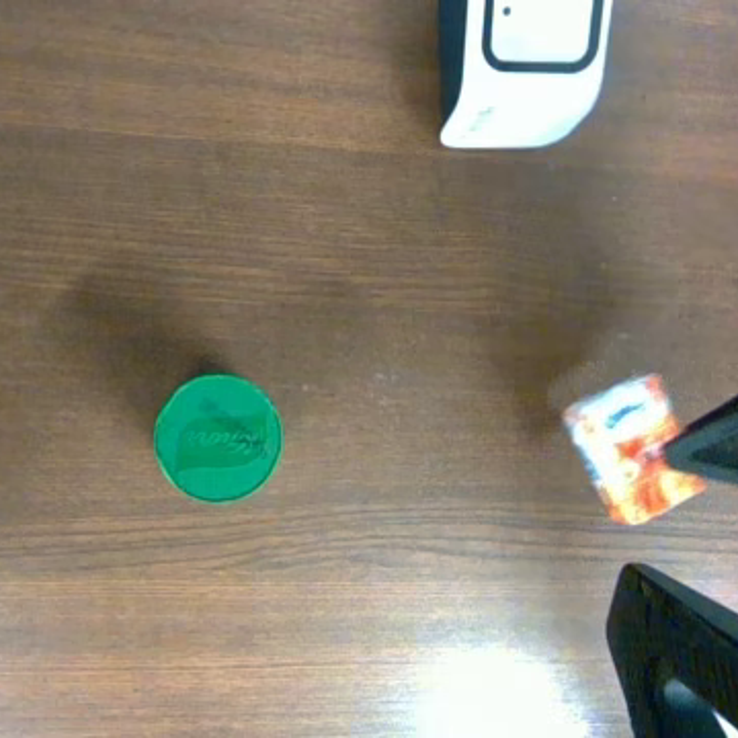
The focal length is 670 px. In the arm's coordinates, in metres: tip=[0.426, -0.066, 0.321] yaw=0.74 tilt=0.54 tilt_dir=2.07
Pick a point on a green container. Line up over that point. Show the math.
Green container: pixel (218, 437)
Where the gripper would land: (217, 467)
Offset right in the image ≈ 0.000 m
Offset up in the image ≈ 0.015 m
Image right, in the arm's axes = (cos(yaw), sin(yaw)) = (cos(0.74), sin(0.74)) = (0.738, 0.674)
Image up, in the arm's axes = (-sin(yaw), cos(yaw)) = (-0.674, 0.738)
Move = offset right * image right + offset up * image up = 0.000 * (0.738, 0.674) + 0.015 * (-0.674, 0.738) = (-0.010, 0.011) m
New position = tip + move = (0.426, -0.066) + (-0.010, 0.011) = (0.416, -0.055) m
Distance to move = sqrt((-0.010)^2 + 0.011^2) = 0.015 m
Lined up already (within 0.02 m)? 0.015 < 0.02, so yes
